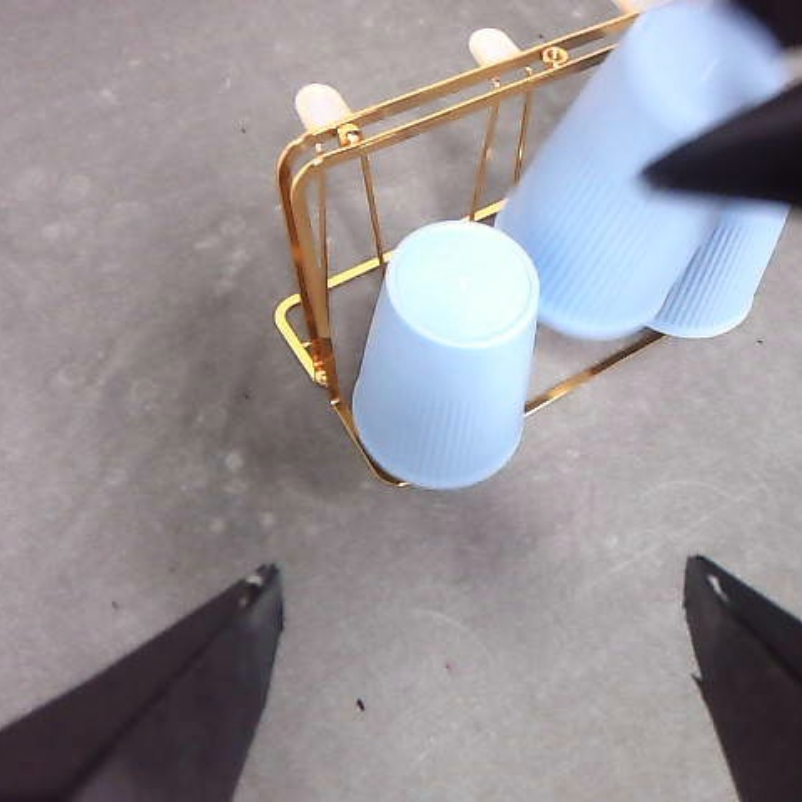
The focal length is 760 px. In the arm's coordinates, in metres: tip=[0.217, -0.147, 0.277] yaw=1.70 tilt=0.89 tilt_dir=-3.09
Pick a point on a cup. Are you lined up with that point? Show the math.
Cup: at (441, 388)
Spot straight below the gripper: (439, 752)
Gap right in the picture: about -0.007 m
Gap up in the picture: about 0.092 m
Picture right, in the arm's axes = (cos(yaw), sin(yaw)) = (cos(1.70), sin(1.70)) = (-0.129, 0.992)
Picture up, in the arm's axes = (-sin(yaw), cos(yaw)) = (-0.992, -0.129)
Move = gap right * picture right + gap up * picture up = -0.007 * (-0.129, 0.992) + 0.092 * (-0.992, -0.129) = (-0.090, -0.019) m
Goal = tip + move = (0.217, -0.147) + (-0.090, -0.019) = (0.127, -0.166) m
Distance to move = sqrt((-0.090)^2 + (-0.019)^2) = 0.092 m
Lined up (within 0.02 m)? 0.092 >= 0.02, so no
